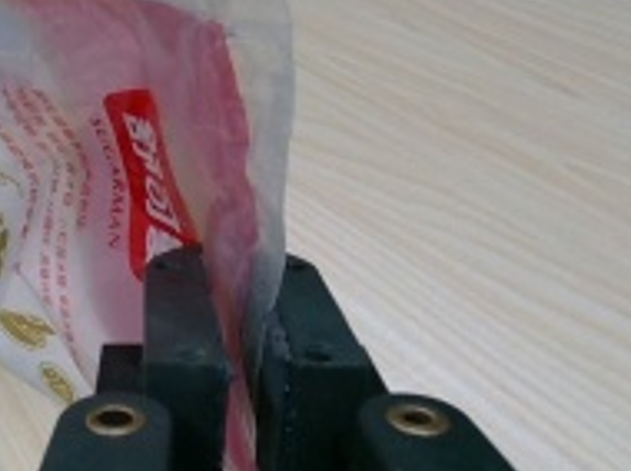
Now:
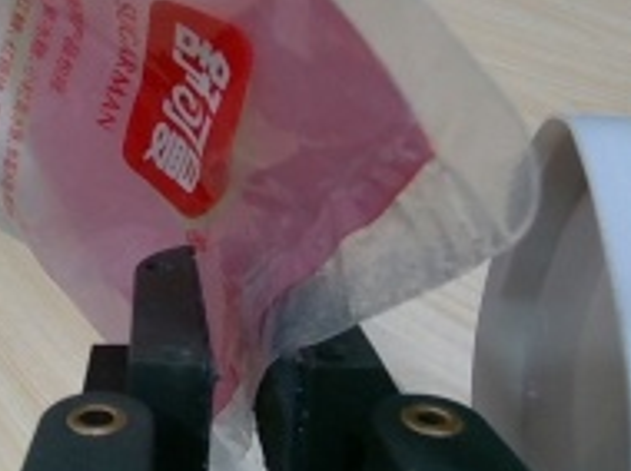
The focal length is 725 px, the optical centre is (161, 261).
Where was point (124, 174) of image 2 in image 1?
hidden
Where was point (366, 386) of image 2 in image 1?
on the gripper
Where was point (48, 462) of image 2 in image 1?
on the gripper
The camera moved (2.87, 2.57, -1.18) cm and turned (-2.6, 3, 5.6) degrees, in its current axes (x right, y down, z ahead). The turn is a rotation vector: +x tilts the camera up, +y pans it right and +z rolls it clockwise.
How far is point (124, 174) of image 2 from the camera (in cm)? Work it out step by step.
Same point in image 1: hidden, so can't triangulate
Estimated depth: about 11.9 cm
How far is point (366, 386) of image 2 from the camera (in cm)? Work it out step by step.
Same point in image 1: it moves with the camera, so can't triangulate
Estimated depth: about 7.8 cm
